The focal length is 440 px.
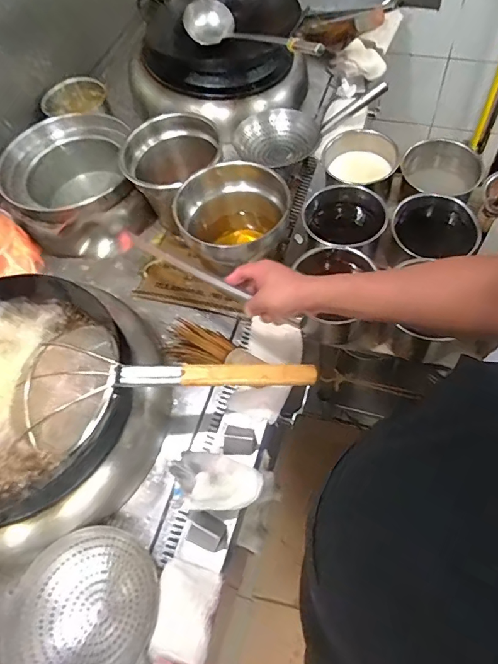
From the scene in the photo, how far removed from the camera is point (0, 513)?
0.76 metres

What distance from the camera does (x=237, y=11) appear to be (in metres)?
1.30

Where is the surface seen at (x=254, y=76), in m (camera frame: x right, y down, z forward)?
(0.018, -0.726, 1.219)

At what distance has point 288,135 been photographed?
1222 millimetres

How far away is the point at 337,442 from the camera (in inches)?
60.25

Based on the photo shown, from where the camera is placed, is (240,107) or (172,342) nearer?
(172,342)

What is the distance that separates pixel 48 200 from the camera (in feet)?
3.84

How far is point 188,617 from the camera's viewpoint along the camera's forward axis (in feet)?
2.30

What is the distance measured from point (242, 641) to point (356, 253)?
1.16 metres

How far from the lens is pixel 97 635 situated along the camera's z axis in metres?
0.77

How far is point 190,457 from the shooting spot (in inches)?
31.88

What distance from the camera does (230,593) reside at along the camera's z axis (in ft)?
4.54

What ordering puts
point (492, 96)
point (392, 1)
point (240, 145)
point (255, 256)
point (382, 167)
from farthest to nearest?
point (492, 96) → point (392, 1) → point (240, 145) → point (382, 167) → point (255, 256)

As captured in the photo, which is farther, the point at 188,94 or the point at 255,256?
the point at 188,94

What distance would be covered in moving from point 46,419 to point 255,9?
4.125ft

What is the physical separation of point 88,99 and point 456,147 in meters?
1.04

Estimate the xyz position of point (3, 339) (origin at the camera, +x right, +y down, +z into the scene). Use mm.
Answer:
(-445, 11, 857)

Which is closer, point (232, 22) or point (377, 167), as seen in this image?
point (377, 167)

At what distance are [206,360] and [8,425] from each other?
1.162ft

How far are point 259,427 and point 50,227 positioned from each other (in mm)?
700

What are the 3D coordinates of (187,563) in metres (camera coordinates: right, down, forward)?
(-0.094, 0.370, 0.745)

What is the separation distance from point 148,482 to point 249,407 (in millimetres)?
263

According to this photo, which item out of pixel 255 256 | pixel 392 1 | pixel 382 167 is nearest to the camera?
pixel 255 256
